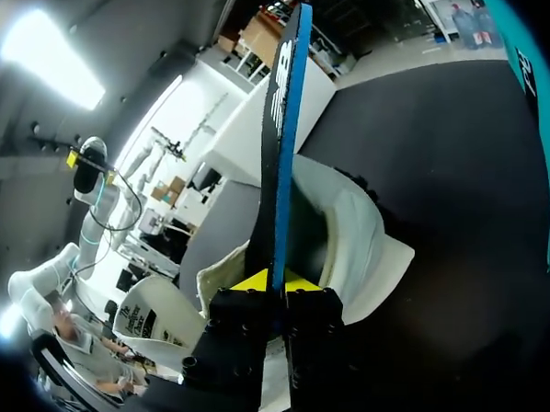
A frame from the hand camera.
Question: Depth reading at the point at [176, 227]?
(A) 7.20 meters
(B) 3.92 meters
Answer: B

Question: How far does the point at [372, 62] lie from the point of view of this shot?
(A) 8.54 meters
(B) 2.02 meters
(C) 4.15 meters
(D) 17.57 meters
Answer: B

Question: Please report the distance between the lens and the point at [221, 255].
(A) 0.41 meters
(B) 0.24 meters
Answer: A

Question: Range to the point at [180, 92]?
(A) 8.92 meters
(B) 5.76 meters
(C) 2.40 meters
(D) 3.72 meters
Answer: D

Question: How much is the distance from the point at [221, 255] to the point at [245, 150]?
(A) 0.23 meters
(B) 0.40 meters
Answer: A

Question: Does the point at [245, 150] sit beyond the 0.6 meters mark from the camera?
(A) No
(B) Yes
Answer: A

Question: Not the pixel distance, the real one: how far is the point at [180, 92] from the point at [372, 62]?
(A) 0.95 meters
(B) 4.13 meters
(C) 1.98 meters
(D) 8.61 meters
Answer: B

